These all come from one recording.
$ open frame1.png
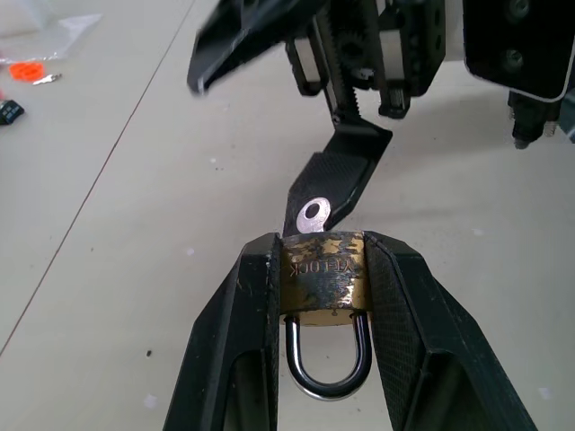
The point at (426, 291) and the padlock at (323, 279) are 2.7cm apart.
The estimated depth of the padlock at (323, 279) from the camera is 8.8cm.
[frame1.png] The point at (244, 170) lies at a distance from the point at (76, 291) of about 14.1cm.
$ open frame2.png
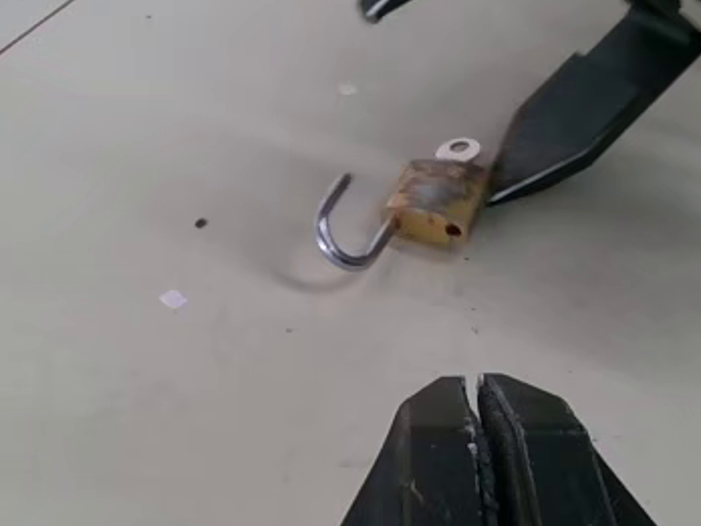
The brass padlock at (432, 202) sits 20.0cm from the camera.
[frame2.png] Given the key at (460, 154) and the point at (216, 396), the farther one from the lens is the key at (460, 154).
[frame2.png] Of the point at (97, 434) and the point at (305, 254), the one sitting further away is the point at (305, 254).
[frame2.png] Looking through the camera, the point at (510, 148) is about 21.4cm away.
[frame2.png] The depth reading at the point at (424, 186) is 20.5cm.
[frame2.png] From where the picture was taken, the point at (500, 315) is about 18.5cm away.
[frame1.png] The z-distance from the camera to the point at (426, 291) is 6.8cm.
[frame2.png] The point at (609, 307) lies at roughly 18.7cm from the camera.
